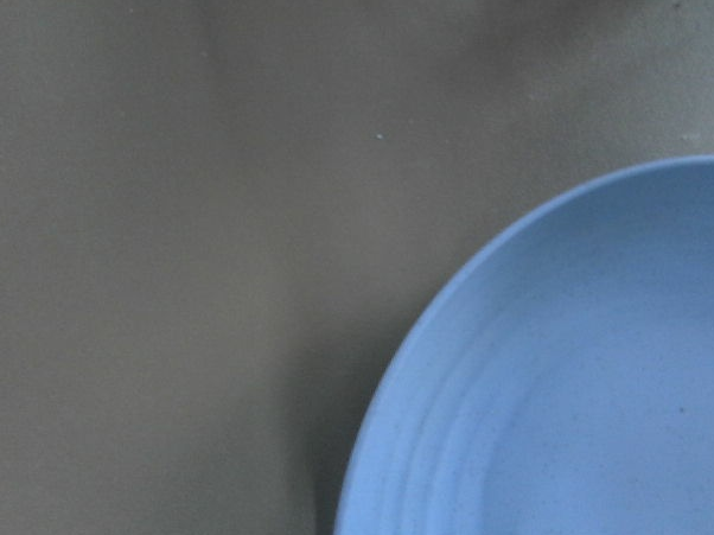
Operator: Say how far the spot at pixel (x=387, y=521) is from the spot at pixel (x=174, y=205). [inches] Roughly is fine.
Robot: 4 in.
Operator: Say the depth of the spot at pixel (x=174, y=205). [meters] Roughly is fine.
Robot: 0.16 m.
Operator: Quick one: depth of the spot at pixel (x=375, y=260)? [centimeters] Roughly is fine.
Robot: 17 cm.
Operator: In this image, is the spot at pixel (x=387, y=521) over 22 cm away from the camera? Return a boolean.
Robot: False
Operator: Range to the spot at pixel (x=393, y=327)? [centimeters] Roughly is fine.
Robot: 17 cm.
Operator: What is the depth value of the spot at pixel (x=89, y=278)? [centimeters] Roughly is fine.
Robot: 16 cm.
